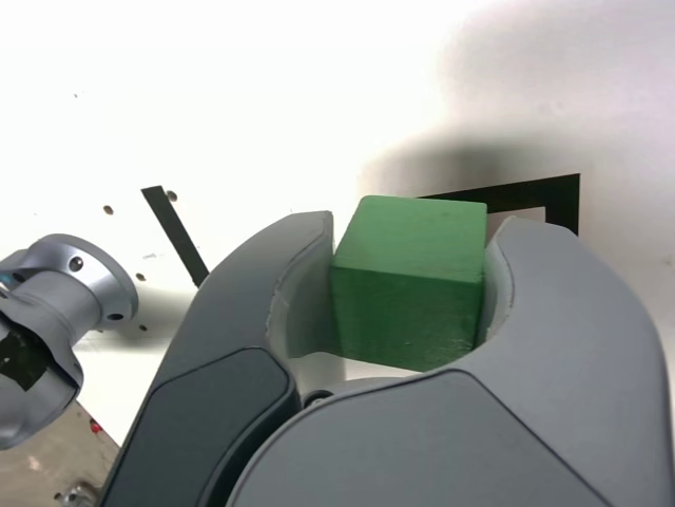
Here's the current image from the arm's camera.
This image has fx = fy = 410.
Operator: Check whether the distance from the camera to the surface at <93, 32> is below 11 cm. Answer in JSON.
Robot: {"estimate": false}
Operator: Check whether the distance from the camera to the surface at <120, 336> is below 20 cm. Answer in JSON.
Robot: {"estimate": false}
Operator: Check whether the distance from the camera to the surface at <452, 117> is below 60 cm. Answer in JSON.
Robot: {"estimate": true}
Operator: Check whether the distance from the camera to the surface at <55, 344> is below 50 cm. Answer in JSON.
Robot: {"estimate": true}
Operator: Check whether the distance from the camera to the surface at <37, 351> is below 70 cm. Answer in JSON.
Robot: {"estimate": true}
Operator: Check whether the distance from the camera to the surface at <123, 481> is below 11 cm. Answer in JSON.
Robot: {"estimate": true}
